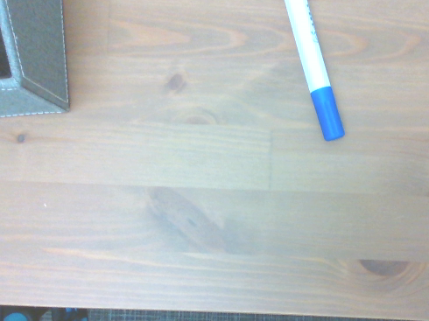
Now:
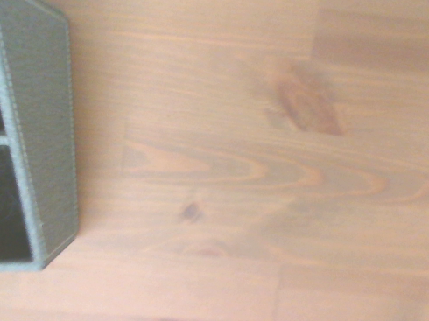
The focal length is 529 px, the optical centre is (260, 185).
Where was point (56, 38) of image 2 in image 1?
out of view
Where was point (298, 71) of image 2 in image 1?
out of view
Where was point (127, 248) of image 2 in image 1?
[116, 122]
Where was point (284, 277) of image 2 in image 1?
[274, 143]
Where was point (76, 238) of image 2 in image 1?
[67, 114]
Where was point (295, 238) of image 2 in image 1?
[280, 102]
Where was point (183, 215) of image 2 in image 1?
[168, 86]
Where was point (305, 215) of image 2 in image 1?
[288, 79]
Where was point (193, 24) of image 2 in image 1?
out of view
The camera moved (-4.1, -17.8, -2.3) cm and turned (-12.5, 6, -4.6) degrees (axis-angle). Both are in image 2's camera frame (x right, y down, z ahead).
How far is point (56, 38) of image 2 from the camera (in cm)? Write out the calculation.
Match in image 1: out of view, so can't triangulate
Estimated depth ≈ 31.8 cm
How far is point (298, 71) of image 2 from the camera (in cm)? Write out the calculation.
Match in image 1: out of view, so can't triangulate
Estimated depth ≈ 36.1 cm
